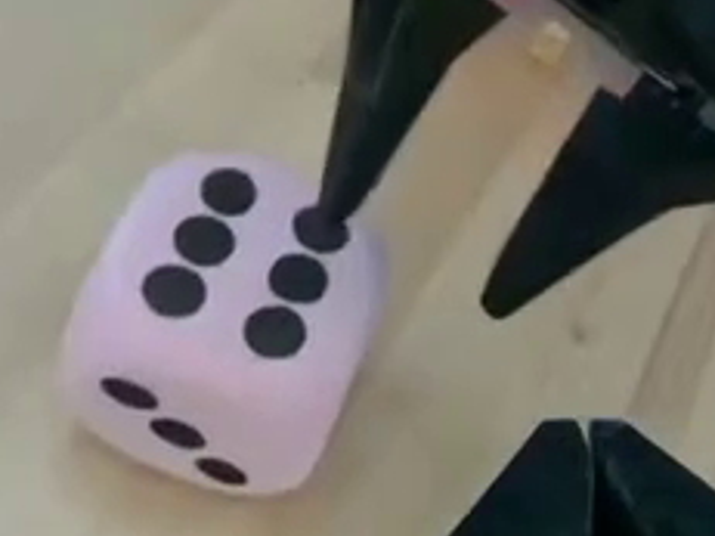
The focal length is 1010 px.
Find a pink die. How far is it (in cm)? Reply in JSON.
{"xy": [227, 314], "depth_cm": 28.1}
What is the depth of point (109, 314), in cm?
27.5
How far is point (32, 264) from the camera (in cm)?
35.6
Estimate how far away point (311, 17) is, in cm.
46.6
